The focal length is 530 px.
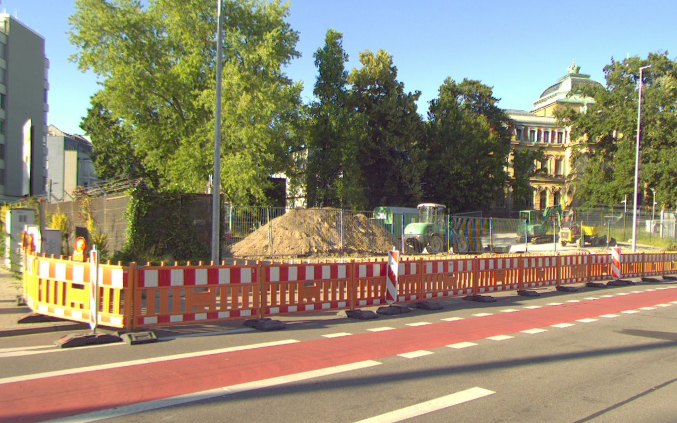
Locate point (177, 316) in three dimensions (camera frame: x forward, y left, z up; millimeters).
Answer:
(8308, 2558, -1602)

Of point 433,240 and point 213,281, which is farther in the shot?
point 433,240

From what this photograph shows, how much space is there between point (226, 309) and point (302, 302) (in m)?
1.55

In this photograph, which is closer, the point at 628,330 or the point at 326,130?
the point at 628,330

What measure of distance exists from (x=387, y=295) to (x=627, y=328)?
14.7 ft

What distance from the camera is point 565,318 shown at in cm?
995

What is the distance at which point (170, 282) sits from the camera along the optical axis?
27.2 ft

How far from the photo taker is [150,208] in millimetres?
13769

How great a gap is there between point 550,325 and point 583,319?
112 centimetres

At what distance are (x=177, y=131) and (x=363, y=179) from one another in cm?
1811

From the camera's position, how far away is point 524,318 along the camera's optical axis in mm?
9957

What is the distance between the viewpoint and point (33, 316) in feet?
28.3

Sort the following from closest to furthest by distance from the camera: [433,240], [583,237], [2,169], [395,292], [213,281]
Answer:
[213,281], [395,292], [433,240], [583,237], [2,169]

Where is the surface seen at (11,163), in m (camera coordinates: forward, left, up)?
(72.16, 44.38, 6.26)

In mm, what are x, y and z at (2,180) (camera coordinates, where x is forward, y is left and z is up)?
(70557, 44637, 3896)

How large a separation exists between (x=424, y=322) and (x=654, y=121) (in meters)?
63.0

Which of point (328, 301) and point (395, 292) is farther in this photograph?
point (395, 292)

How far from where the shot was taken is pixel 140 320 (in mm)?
7785

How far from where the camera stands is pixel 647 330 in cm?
852

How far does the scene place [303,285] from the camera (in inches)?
553

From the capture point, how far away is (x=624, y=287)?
1616 cm

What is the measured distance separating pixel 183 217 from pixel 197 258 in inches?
45.2

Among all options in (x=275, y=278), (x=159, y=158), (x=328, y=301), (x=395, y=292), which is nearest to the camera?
(x=275, y=278)
